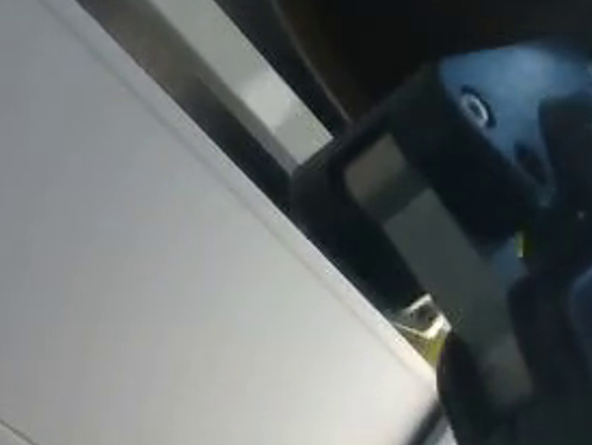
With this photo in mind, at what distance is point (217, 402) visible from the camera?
1.789m

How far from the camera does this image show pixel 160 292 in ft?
5.554

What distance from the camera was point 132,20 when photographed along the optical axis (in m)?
2.248

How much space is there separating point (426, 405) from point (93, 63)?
805mm

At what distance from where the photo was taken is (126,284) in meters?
1.659

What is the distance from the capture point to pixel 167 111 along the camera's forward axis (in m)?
1.634

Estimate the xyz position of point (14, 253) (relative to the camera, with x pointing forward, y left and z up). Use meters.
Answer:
(1.559, 0.320, -0.036)

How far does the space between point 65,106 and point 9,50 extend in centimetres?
9.3

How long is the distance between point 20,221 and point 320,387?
54.2 cm

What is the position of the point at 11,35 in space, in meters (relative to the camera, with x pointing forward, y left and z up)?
(1.497, 0.308, 0.204)

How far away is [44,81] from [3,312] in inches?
10.66

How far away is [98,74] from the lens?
1.571 metres

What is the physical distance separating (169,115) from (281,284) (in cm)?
30.5

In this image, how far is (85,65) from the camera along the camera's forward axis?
1.558 meters

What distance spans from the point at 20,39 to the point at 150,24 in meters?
0.746

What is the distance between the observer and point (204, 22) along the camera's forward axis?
2.223m

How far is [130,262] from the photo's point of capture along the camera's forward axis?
1655mm

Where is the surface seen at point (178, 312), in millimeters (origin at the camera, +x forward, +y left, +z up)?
(1716, 150, -116)
